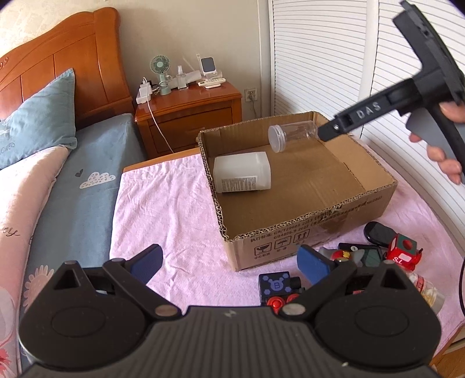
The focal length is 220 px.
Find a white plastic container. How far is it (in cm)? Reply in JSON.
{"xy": [242, 171], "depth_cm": 31.0}
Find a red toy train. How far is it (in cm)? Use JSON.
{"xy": [402, 253], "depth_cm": 19.9}
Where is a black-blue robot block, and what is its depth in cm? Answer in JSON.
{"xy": [276, 286], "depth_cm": 21.7}
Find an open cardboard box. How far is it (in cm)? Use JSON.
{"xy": [316, 232], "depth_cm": 24.3}
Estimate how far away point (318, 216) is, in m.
0.220
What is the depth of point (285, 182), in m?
0.343
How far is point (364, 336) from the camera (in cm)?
4.1
